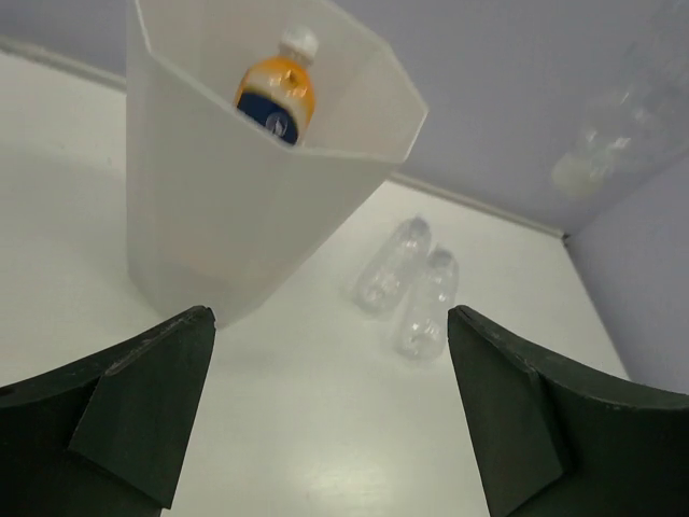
With the camera at the origin and axes x right, y down, z forward, what are the coordinates of the orange bottle in inches? -2.2, -5.1, 12.7
